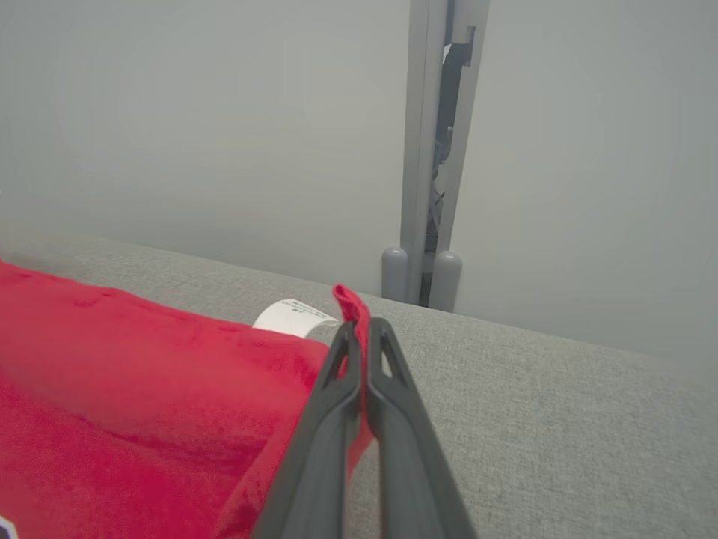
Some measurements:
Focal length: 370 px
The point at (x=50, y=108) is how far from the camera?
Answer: Roughly 0.644m
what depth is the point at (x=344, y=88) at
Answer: Roughly 0.451m
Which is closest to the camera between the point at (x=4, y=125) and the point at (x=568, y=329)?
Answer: The point at (x=568, y=329)
